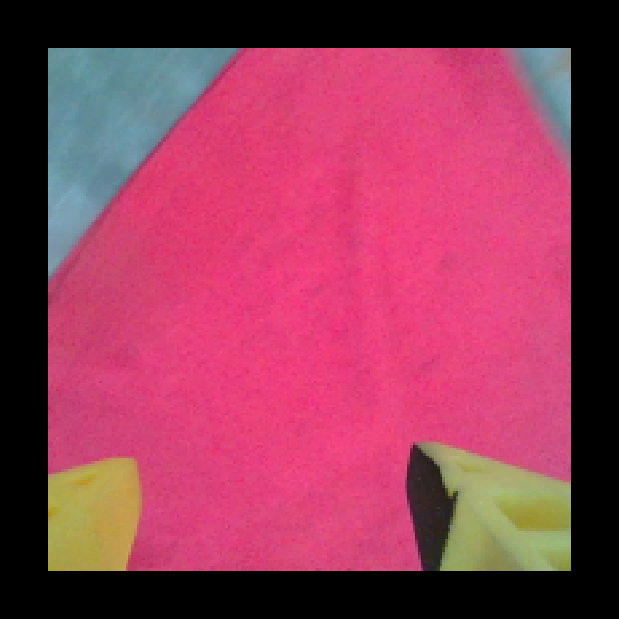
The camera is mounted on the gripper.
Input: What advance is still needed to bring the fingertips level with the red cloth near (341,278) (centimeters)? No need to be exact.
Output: 20 cm
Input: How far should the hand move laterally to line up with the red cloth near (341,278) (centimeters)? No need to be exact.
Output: Right: 4 cm
